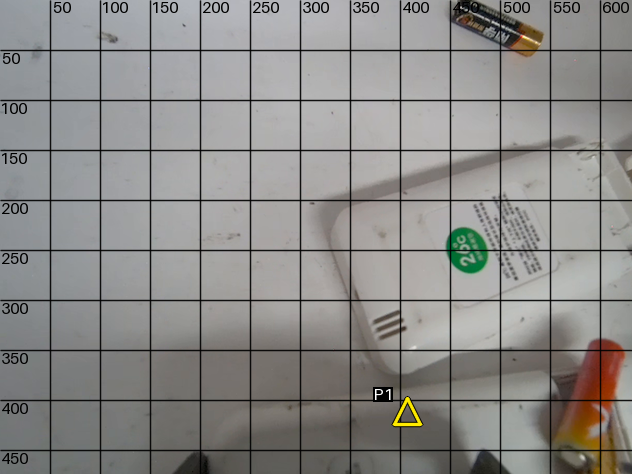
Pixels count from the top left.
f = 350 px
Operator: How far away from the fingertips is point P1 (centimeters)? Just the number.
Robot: 2.6
